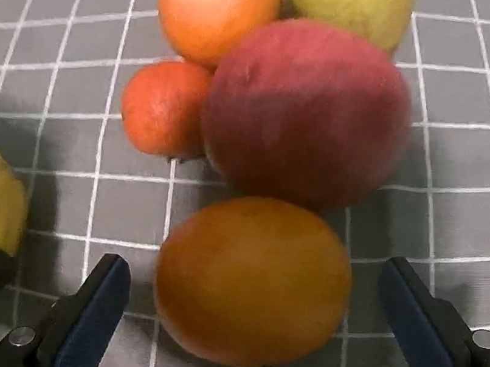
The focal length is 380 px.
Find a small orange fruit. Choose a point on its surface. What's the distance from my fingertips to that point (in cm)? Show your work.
Where the fingertips would meet: at (257, 267), depth ≈ 12.9 cm
Small orange fruit: at (163, 95), depth ≈ 14.1 cm
Forward = object depth − fingertip depth = 14.1 − 12.9 = 1.2 cm
Right of the fingertips ≈ -3.6 cm
Down from the fingertips ≈ -6.3 cm
Total distance = √(forward² + right² + down²) = √(1.2² + (-3.6)² + (-6.3)²) = 7.4 cm
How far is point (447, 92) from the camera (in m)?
0.169
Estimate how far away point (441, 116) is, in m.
0.166
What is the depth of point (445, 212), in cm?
15.3
